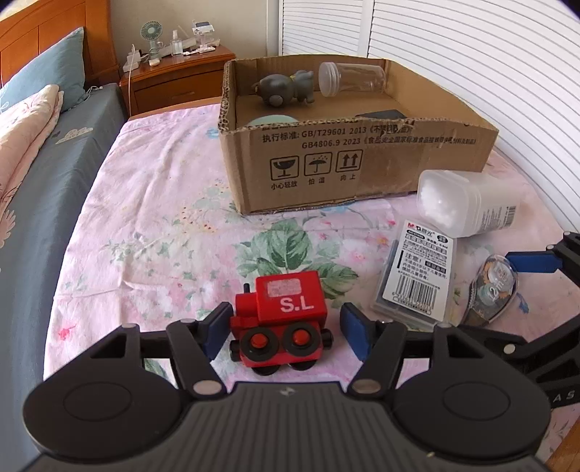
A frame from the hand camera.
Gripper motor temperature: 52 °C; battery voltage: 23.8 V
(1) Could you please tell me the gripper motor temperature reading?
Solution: It is 52 °C.
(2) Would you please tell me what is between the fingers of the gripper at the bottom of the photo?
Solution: A red toy with black wheels is between the gripper's fingers.
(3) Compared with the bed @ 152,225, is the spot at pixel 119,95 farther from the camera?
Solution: yes
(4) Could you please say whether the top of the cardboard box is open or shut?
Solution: The top of the cardboard box is open.
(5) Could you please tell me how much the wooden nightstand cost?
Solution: I'm sorry, but I can't tell the nightstand's price from a photo.
